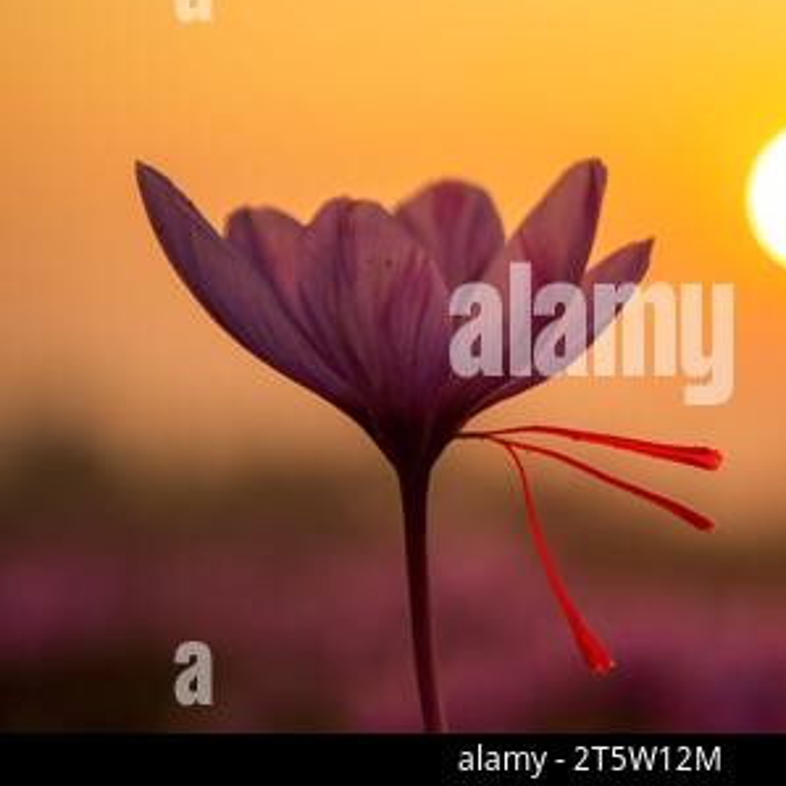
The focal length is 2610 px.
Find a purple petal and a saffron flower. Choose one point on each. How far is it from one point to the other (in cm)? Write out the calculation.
Purple petal: pixel (235, 290), depth ≈ 24.0 cm
Saffron flower: pixel (400, 335), depth ≈ 24.1 cm
Offset across the image ≈ 1.6 cm
Depth offset = 24.1 - 24.0 = 0.1 cm
Straight-line distance = sqrt(offset across the image^2 + depth offset^2) = sqrt(1.6^2 + 0.1^2) = 1.6 cm
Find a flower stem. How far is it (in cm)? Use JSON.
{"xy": [421, 598], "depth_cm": 22.8}
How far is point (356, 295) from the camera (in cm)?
24.4
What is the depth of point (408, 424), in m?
0.247
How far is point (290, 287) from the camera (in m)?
0.245
